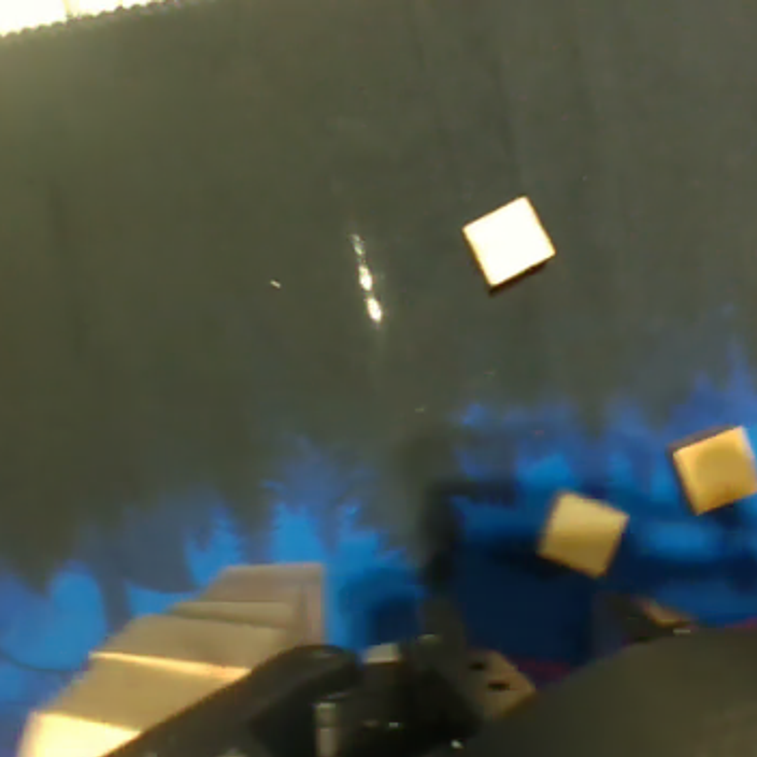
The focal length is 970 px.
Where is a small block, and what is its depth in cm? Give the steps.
Location: (506, 237)
Edge pixels: (476, 258), (541, 226)
Size in pixels = √((541 - 476)² + (258 - 226)²) = 72 px
True size ≈ 3.3 cm
Depth = focal length × true size / size in pixels = 970 × 3.3 / 72 = 44.5 cm
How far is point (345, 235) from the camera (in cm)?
47.4
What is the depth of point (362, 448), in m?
0.476
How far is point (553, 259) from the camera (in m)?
0.468
